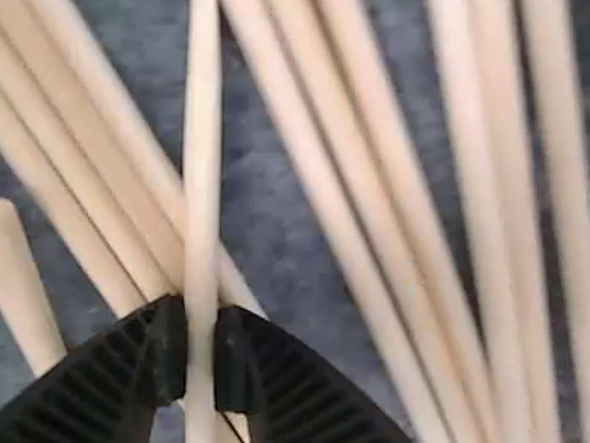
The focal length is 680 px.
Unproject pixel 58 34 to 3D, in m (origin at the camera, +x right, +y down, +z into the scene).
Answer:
(-0.034, -0.027, 0.096)

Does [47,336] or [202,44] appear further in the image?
[47,336]

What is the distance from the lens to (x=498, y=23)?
0.333ft

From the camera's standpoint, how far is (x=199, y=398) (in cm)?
12.6

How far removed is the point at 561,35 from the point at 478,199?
0.03 m

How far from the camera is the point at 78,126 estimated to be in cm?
10.3

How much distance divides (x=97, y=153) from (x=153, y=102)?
12 millimetres

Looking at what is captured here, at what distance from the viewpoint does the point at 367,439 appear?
0.309ft

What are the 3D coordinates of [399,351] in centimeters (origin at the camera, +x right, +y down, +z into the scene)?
(1.9, 2.4, 12.9)

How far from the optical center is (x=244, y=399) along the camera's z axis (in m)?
0.11

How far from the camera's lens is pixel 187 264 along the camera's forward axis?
11.6 cm

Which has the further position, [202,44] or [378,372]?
[378,372]

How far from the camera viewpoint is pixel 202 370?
0.12 metres

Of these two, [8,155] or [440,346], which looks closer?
[8,155]

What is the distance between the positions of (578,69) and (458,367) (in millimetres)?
59

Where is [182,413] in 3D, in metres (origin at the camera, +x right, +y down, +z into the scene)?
(-0.022, 0.038, 0.134)

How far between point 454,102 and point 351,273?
34 mm

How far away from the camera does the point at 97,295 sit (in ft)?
0.39

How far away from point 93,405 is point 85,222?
31 mm

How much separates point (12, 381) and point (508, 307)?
0.09 metres

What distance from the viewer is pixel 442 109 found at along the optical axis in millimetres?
108
